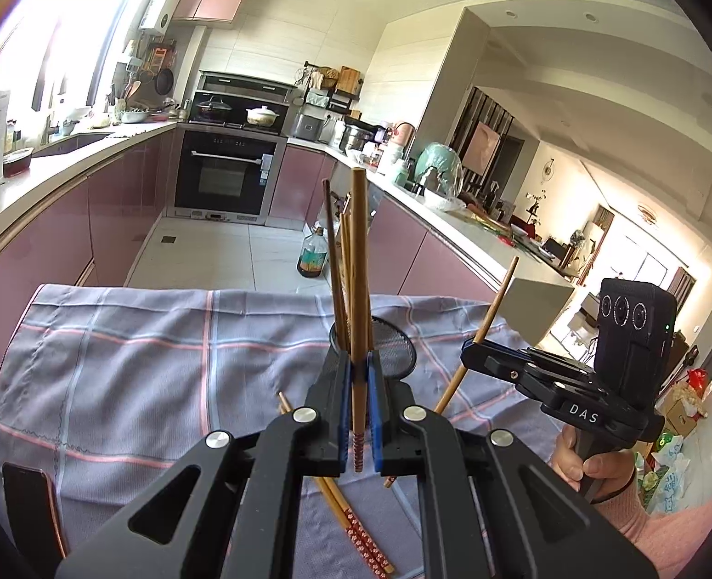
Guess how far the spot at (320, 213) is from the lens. ~85 in.
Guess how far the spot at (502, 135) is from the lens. ~131 in.
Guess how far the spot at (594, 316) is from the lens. ~135 in.
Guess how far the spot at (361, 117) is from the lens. ~90 in.
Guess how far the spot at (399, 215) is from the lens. ~48 in.
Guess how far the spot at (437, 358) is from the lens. ~17 in.
